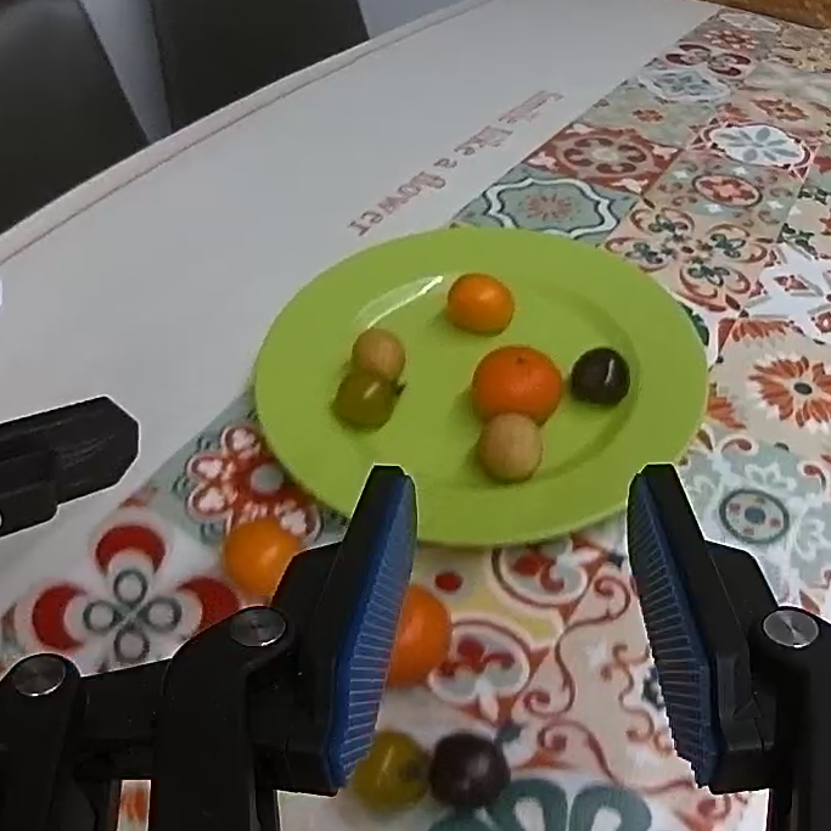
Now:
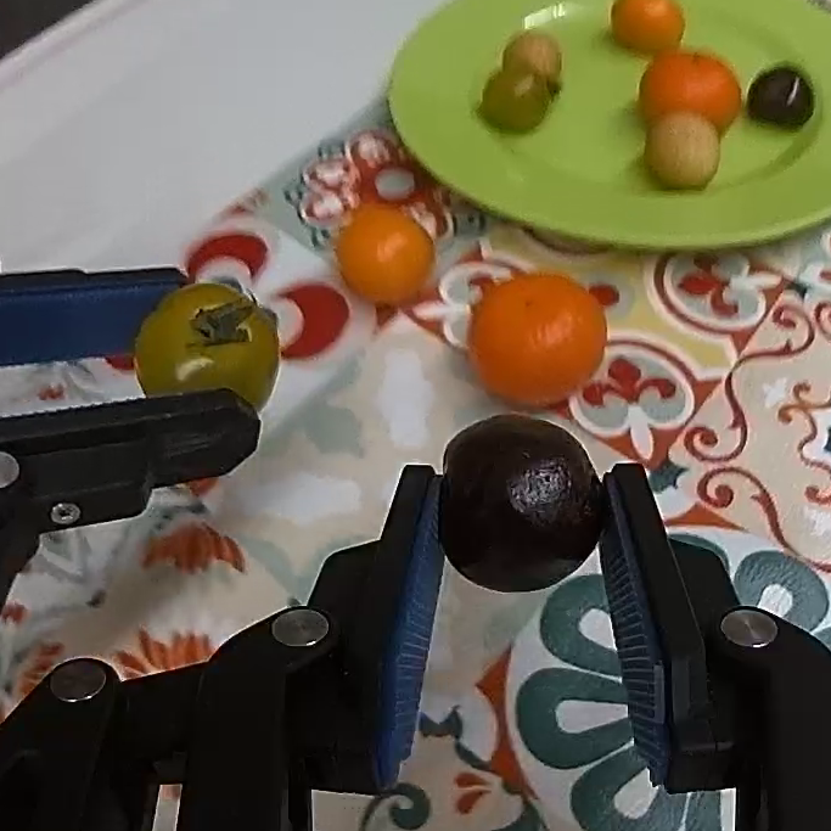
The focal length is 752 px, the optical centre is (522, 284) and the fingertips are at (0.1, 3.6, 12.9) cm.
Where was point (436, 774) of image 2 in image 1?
out of view
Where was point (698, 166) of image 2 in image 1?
[523, 462]
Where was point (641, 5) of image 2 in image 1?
[474, 292]
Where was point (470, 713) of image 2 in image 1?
out of view
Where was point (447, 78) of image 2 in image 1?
[304, 373]
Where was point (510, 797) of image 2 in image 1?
out of view
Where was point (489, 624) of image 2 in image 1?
out of view
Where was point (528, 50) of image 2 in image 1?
[374, 351]
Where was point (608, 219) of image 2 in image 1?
[448, 516]
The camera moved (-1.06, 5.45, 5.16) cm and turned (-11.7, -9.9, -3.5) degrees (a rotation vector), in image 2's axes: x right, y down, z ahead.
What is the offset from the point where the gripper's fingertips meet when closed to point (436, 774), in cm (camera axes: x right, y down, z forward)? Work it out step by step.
In image 1: out of view, so can't triangulate
Depth ≈ 15.4 cm
Right of the camera ≈ -2.1 cm
Down from the camera ≈ 11.9 cm
Offset = (right, down, depth) - fingertips = (-2.1, 11.9, 15.4) - (0.1, 3.6, 12.9) = (-2.2, 8.3, 2.5) cm
Is that point where the fingertips would close? no
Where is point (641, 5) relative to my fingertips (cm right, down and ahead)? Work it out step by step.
In image 1: (474, 292)
Lens distortion: too large to triangulate
Depth ≈ 32.8 cm
Right of the camera ≈ 5.5 cm
Down from the camera ≈ -12.9 cm
Offset = (right, down, depth) - fingertips = (5.5, -12.9, 32.8) - (0.1, 3.6, 12.9) = (5.4, -16.5, 19.9) cm
Is that point where the fingertips would close? no
